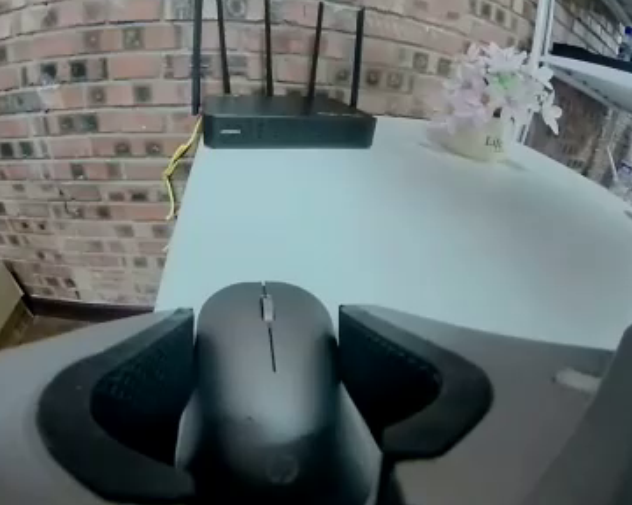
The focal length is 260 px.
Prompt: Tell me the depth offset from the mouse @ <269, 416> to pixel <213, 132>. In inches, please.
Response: 7.7

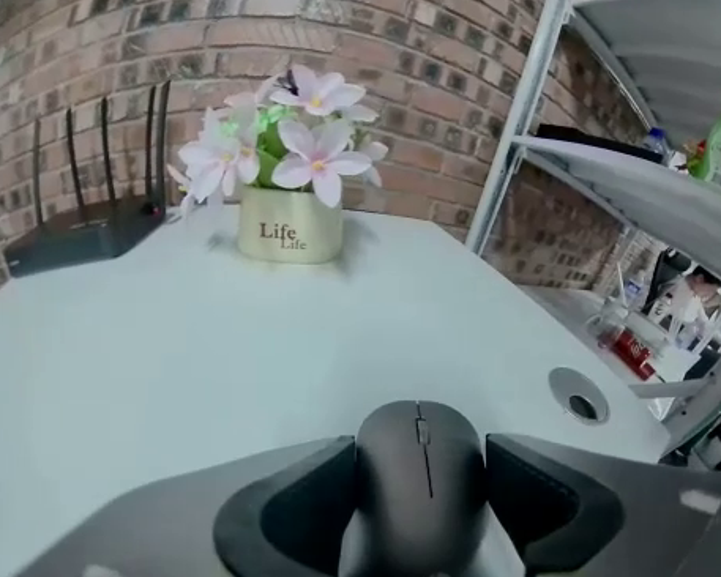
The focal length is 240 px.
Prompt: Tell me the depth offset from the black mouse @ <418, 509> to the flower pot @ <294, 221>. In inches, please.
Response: 7.5

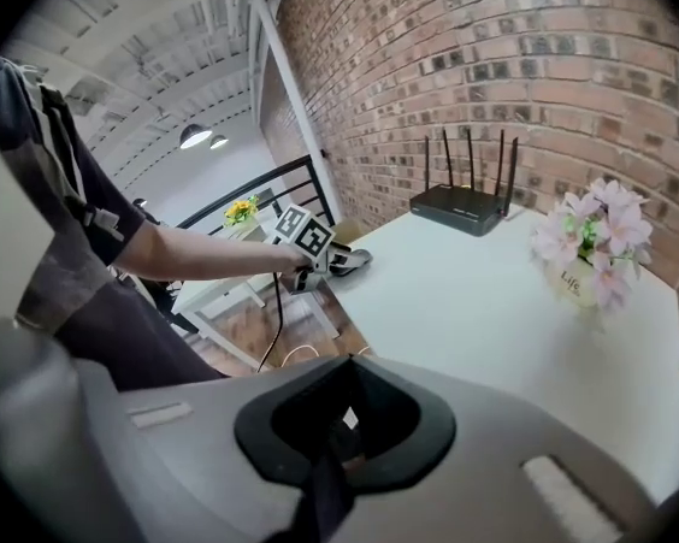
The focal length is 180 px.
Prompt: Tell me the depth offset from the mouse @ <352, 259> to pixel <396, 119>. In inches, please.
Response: 9.8

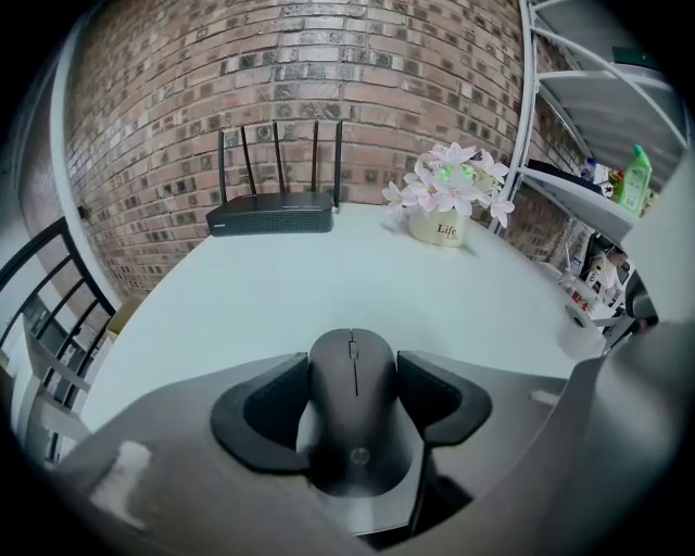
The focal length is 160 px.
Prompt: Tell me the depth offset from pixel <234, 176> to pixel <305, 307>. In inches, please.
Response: -9.9

